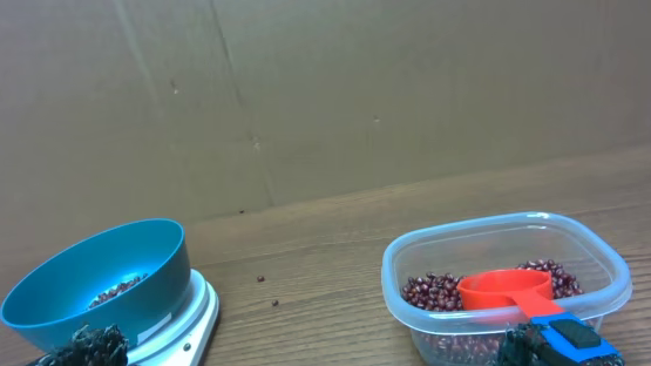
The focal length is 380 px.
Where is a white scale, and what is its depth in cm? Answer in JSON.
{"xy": [167, 353], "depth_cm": 34.8}
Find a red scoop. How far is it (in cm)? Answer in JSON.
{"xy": [489, 295], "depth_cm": 26.0}
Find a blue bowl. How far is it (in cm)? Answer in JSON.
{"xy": [141, 248], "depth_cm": 44.3}
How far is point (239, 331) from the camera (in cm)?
39.0
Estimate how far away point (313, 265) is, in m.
0.46
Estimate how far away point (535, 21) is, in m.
0.49
